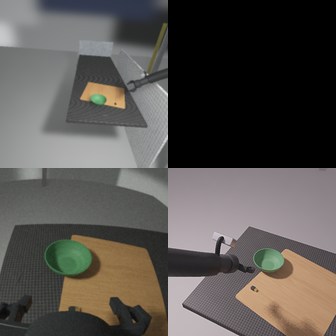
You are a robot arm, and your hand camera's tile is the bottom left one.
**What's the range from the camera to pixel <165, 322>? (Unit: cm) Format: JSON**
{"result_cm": 31.3}

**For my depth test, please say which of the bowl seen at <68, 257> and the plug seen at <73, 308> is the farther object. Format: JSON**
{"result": "bowl"}

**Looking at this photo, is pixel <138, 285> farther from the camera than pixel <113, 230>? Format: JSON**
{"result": false}

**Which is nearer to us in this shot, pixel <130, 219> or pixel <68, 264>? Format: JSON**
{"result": "pixel <68, 264>"}

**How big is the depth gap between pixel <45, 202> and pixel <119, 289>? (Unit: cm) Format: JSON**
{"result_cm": 201.8}

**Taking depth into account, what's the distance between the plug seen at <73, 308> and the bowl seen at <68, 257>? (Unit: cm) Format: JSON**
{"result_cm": 18.0}

